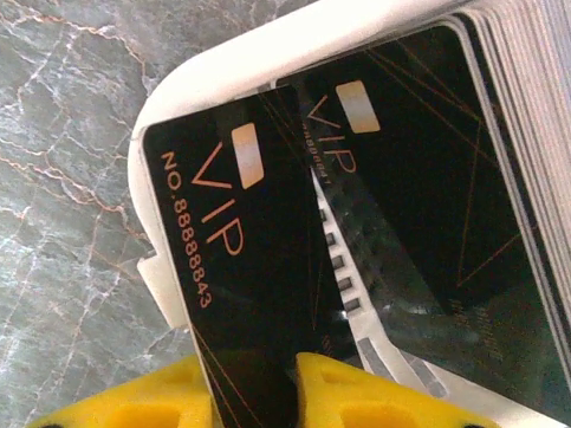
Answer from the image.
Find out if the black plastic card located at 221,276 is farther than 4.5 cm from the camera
Yes
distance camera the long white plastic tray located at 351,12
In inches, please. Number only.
3.0
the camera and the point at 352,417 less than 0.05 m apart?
No
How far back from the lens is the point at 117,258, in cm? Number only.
12.1
